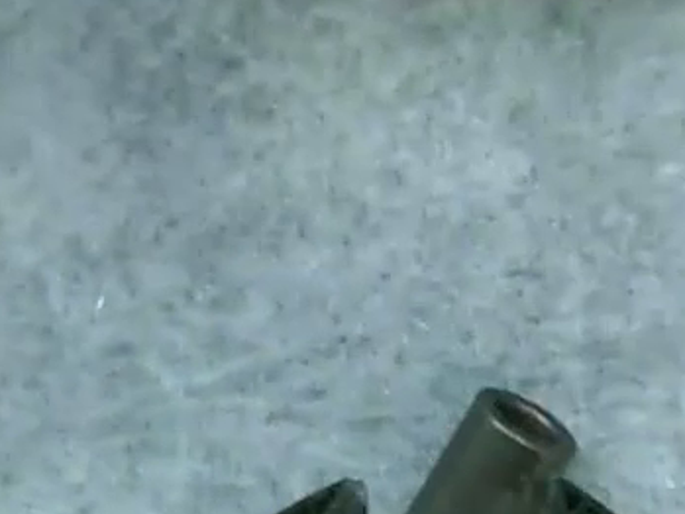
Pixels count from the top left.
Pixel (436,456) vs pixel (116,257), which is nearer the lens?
Pixel (436,456).
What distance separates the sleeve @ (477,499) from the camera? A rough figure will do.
About 13 centimeters.
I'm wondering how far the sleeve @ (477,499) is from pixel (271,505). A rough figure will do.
About 5 centimeters.
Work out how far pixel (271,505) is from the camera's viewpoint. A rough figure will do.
About 17 centimeters.
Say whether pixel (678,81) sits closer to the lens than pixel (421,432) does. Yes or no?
Yes.
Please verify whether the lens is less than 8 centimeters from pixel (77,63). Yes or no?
No.
